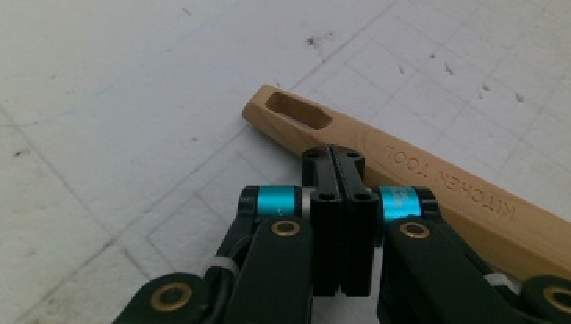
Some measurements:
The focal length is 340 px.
Estimate the distance from the camera to the spot at pixel (177, 71).
Answer:
~134 mm
Which of the spot at pixel (72, 254) or the spot at pixel (359, 210) is the shorter distance from the camera?
Answer:
the spot at pixel (359, 210)
does the camera sit more than 40 mm from the spot at pixel (282, 252)
Write 1 for yes and 0 for no.
Answer:
1
Give me the range from the camera to the spot at pixel (285, 160).
Answer:
~115 mm
